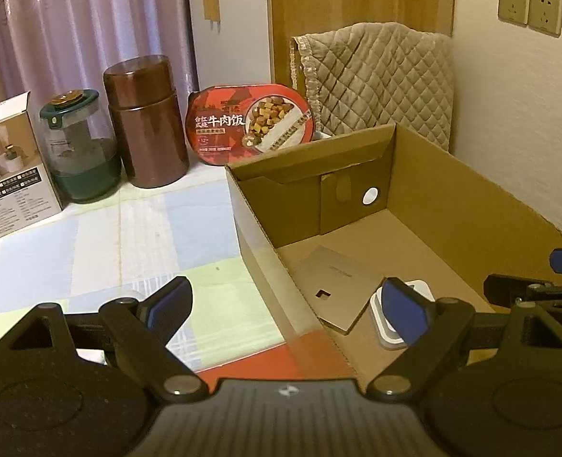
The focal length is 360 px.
Input: Would the red meal tray near (251, 123) be farther from the viewpoint than the open cardboard box near (479, 188)?
Output: Yes
Input: how far away is the brown canister near (146, 127) from the camera in this shot
Output: It's 0.493 metres away.
Input: Tell me how far into the scene the white product box near (7, 163) sits, measured from the camera.
Output: Maybe 0.410 metres.
Input: Tell me the distance from the viewpoint to the flat beige wall plate near (336, 290).
Output: Maybe 0.366 metres.
Input: Determine whether the point at (243, 24) or the point at (311, 169) is closer to the camera.
Output: It looks like the point at (311, 169) is nearer.
Input: Work out how far the point at (63, 21) is from the camera's viewpoint.
Output: 0.971 metres from the camera.
